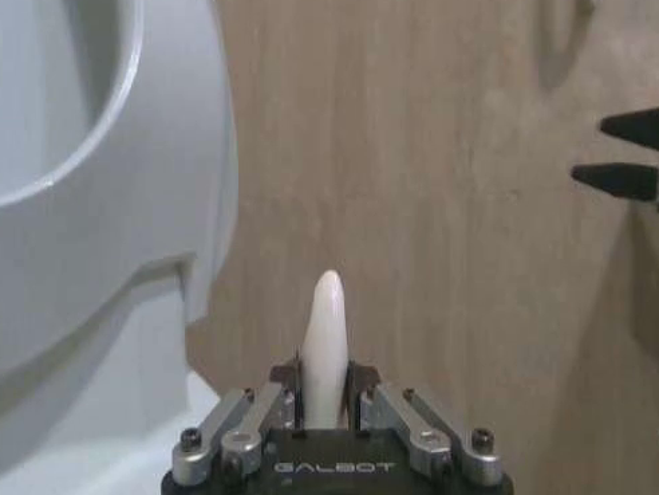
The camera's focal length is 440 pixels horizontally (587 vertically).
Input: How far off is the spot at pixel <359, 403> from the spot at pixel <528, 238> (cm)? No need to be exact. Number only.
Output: 39
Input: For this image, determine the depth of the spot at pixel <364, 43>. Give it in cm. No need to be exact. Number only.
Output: 56
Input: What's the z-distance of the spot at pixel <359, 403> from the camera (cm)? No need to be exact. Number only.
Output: 17
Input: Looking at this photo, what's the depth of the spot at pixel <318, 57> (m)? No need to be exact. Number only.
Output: 0.58
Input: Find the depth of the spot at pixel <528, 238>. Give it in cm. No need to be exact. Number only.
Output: 50
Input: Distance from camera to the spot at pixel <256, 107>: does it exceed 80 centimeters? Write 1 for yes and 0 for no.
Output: 0
